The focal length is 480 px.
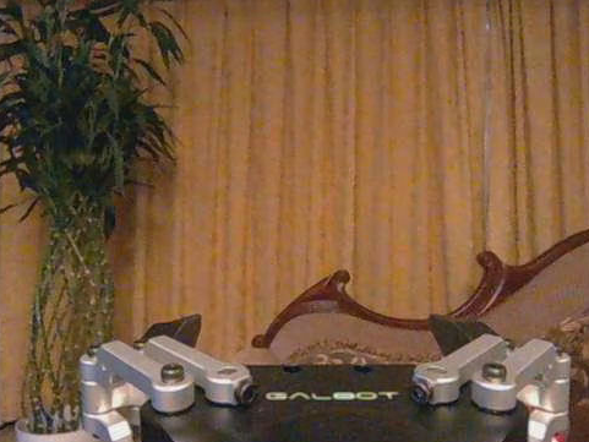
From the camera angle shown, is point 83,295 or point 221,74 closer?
point 83,295

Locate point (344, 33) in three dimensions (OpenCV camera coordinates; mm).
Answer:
(256, -953, 2421)

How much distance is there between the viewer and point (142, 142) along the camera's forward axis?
208.1 centimetres

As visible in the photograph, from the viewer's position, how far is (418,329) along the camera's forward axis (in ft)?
5.933

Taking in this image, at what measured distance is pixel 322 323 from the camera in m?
1.835

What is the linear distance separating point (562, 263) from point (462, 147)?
0.772 m

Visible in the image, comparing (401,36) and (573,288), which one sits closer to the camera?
(573,288)

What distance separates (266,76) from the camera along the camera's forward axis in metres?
2.449

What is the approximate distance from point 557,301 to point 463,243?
62.3 centimetres

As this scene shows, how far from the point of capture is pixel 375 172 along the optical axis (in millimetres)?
2391

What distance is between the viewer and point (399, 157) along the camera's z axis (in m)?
2.383

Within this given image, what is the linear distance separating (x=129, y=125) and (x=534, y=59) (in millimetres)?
1945

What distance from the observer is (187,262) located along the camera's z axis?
96.89 inches

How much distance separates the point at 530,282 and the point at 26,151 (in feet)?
6.304

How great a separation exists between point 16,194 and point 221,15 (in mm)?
1434

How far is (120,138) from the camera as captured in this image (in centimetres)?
184.1

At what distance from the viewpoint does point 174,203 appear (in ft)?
8.103

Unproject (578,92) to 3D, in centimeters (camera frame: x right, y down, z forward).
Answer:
(139.2, -63.0, 232.9)

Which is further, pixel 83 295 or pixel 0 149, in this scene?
pixel 0 149

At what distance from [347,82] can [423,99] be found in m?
0.387

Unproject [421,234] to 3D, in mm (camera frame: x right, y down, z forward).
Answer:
(628, 66, 2374)
